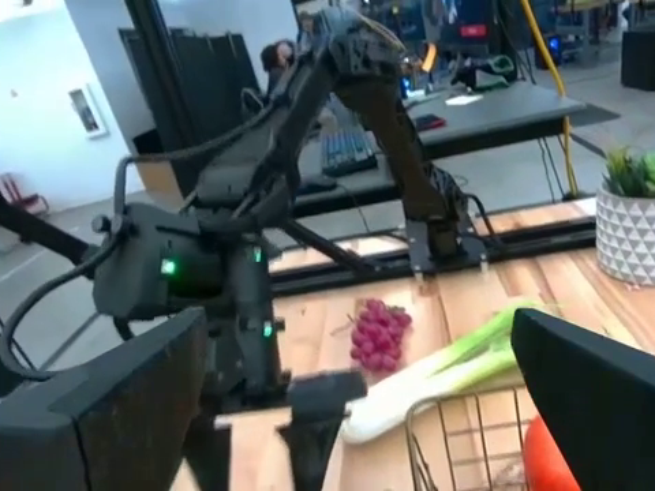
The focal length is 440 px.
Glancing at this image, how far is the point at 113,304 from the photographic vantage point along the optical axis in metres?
0.287

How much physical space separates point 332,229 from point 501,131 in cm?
43.1

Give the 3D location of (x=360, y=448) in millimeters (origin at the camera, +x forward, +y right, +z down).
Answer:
(467, 35, 215)

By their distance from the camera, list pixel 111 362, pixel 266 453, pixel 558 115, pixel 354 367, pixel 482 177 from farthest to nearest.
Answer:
1. pixel 482 177
2. pixel 558 115
3. pixel 354 367
4. pixel 266 453
5. pixel 111 362

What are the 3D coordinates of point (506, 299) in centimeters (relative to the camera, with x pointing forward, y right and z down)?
(63.8, 25.9, 7.8)

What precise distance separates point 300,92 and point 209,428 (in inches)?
11.74

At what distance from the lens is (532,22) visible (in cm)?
98.5

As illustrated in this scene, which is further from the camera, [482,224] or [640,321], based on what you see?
[482,224]

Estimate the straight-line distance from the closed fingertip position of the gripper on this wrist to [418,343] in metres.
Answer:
0.513

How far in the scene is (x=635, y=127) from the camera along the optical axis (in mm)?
3418

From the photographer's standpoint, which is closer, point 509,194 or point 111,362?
point 111,362

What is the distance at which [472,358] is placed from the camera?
51.3cm

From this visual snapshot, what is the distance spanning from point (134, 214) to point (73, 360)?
256.5 cm

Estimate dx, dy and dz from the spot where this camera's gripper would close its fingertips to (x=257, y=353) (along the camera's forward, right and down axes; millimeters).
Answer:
(211, -61, 59)

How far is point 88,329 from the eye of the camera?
270.9 centimetres

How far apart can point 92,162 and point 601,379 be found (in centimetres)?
587.7

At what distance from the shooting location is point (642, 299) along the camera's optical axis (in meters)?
0.570

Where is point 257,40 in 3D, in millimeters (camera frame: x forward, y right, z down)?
(5441, -868, -2529)

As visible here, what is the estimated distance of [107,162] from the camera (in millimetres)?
5183

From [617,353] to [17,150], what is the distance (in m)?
6.113

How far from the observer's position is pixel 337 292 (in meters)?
0.768

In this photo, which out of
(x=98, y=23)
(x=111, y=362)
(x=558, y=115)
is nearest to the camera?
(x=111, y=362)

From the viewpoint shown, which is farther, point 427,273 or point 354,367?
point 427,273

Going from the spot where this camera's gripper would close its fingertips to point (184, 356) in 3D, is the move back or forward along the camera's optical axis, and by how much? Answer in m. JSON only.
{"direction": "back", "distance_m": 0.019}

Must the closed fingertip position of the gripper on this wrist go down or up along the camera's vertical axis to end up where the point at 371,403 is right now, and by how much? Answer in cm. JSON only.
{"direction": "down", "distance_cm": 14.6}

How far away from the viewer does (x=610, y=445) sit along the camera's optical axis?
0.077m

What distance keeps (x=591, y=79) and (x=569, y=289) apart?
5.685 metres
